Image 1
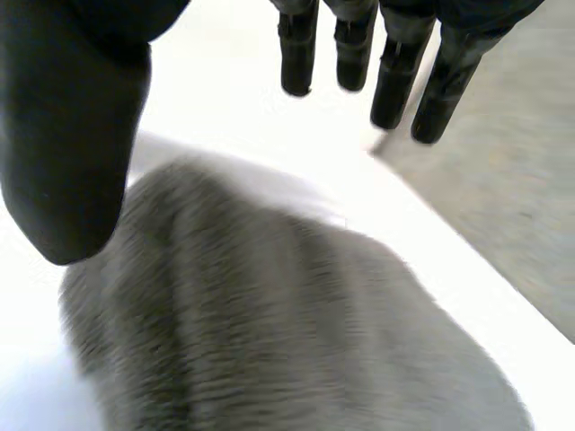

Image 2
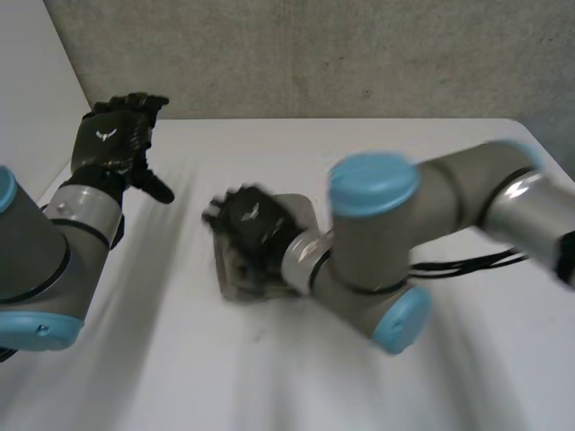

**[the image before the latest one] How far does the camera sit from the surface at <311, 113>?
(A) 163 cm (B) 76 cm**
B

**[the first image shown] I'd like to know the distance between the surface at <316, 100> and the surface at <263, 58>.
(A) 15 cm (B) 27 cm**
A

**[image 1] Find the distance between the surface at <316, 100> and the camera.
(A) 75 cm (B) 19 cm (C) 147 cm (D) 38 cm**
A

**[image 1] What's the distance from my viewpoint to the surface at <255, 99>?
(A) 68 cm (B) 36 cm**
A

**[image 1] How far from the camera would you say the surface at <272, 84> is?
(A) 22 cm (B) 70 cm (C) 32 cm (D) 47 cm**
B

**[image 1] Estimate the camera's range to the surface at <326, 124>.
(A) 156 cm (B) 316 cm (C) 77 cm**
C

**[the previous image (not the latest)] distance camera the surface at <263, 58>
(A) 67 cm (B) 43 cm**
A

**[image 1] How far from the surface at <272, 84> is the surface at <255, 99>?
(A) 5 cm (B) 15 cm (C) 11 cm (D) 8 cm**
A

